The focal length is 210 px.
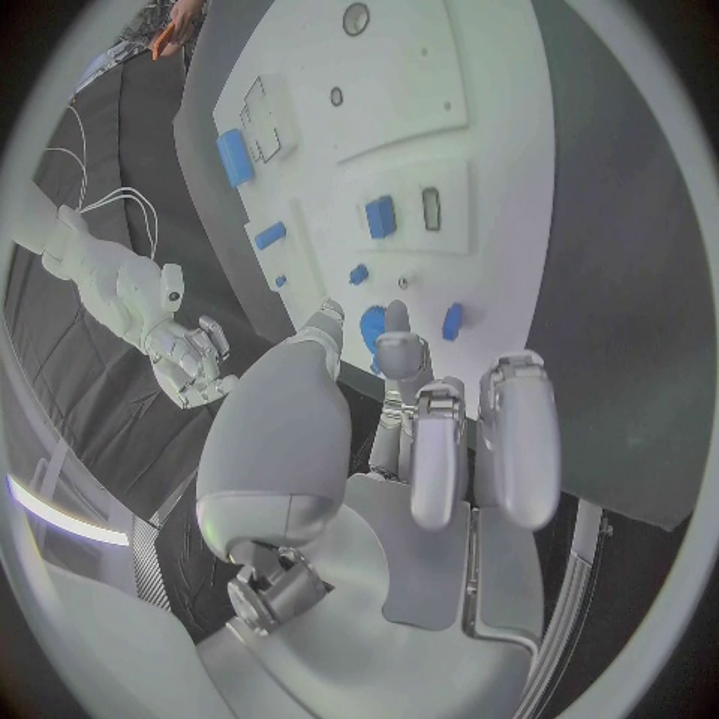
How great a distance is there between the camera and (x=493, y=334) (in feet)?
0.482

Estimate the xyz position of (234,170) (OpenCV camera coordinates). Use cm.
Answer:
(-16.6, -20.0, 18.8)

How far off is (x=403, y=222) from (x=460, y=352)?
108 mm

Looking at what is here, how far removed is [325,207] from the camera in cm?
17.9

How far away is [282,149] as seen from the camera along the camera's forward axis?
0.471 ft

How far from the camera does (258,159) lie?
0.174m

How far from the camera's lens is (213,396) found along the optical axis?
249mm

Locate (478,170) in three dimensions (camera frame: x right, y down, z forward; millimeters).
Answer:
(70, -94, 91)

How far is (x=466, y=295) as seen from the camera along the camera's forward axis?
0.479 feet

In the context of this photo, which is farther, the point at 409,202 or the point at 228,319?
the point at 228,319

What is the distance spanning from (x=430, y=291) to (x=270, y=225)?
0.219m

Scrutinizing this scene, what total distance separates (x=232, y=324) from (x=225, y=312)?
73 millimetres

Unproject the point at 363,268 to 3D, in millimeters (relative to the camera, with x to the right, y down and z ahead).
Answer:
(0, -75, 197)

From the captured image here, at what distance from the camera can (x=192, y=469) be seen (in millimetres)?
892

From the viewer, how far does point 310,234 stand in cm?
21.4

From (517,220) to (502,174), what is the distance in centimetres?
2.5

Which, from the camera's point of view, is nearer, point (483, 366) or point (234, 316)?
point (483, 366)

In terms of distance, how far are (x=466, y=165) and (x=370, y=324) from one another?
15.3cm

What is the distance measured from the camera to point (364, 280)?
8.25 inches

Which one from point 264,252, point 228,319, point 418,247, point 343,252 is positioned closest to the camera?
point 418,247

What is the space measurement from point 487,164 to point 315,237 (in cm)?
18.2

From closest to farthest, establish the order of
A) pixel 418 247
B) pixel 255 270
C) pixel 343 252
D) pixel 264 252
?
pixel 418 247 → pixel 343 252 → pixel 264 252 → pixel 255 270

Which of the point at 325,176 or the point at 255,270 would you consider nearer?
the point at 325,176
